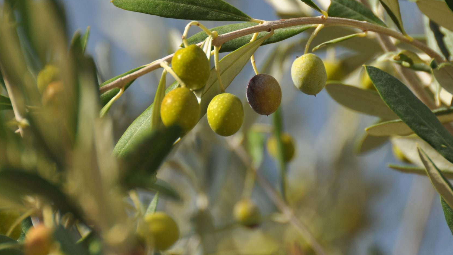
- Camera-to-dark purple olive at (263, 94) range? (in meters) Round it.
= 0.33
